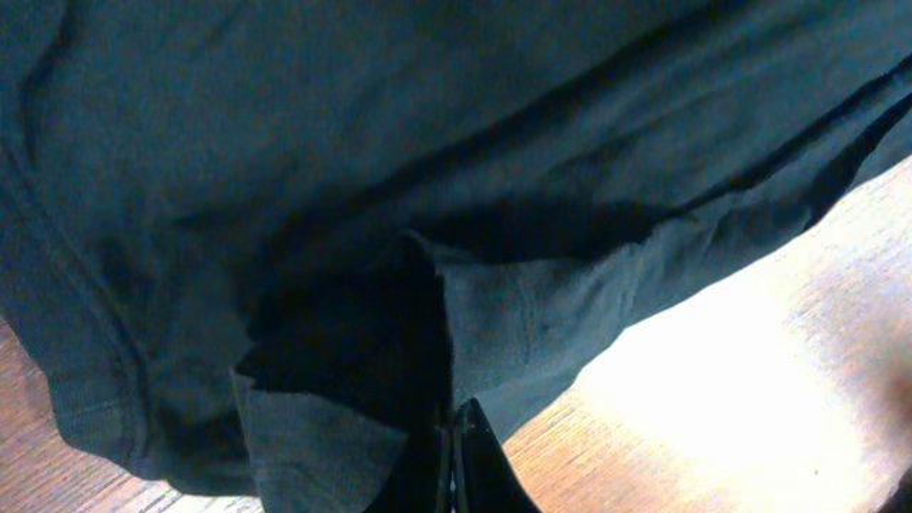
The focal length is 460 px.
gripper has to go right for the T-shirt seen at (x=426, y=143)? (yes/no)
no
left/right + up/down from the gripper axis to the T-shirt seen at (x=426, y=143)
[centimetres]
left: 1.0, then up: 3.6
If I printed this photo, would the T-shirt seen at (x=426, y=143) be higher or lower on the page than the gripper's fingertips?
higher
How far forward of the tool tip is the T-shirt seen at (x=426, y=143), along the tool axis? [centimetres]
9.7
